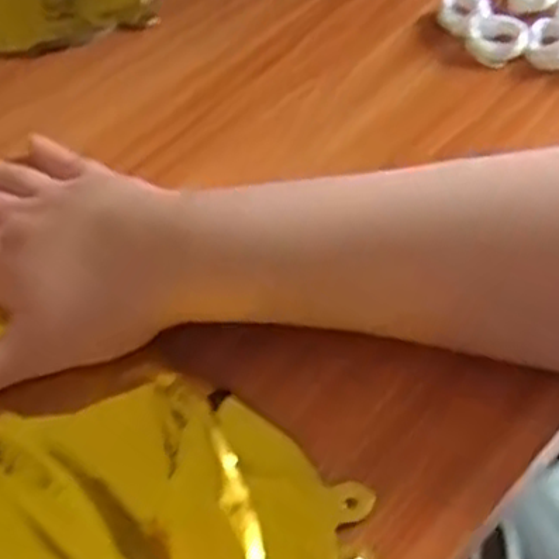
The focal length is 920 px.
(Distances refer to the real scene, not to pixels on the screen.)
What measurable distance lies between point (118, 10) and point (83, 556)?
0.332 meters

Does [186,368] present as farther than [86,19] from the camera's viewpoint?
No

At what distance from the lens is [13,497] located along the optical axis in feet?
1.146

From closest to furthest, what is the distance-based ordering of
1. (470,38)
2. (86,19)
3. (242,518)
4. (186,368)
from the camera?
(242,518)
(186,368)
(470,38)
(86,19)

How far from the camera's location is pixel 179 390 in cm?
35.9

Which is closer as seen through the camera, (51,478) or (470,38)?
(51,478)

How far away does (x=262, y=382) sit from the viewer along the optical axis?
1.208 feet

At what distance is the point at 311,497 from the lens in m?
0.336

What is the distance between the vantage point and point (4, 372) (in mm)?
371

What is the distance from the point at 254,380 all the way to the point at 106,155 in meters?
0.196

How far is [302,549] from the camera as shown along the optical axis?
32.2cm

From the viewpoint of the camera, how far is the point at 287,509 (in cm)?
33.2

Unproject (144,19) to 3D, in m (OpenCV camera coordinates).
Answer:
(-0.077, -0.148, 0.527)

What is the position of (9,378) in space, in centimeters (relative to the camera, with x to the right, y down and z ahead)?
(-10.7, 3.9, 37.1)

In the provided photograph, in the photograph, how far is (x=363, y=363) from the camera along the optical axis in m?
0.363

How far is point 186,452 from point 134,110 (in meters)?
0.224

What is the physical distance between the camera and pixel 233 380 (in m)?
0.372

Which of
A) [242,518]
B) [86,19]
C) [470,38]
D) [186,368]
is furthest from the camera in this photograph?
[86,19]

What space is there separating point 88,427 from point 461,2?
30.3 centimetres

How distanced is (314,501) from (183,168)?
0.232m

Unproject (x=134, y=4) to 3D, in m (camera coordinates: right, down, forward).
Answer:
(-0.084, -0.160, 0.540)
